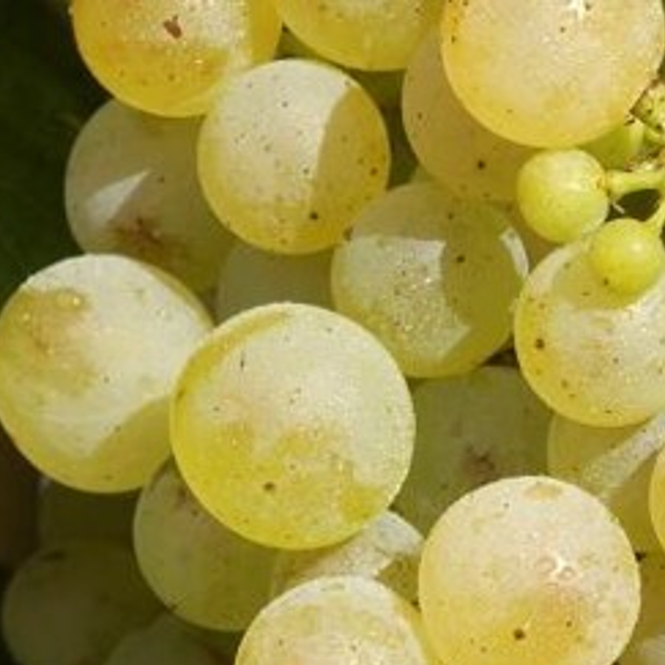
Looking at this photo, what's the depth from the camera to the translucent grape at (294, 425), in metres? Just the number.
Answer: 0.238
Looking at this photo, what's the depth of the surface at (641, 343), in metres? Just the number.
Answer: 0.234
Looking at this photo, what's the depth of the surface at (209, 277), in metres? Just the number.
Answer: 0.267
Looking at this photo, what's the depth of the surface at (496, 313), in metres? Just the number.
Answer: 0.248
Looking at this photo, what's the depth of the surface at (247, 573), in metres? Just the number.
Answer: 0.257
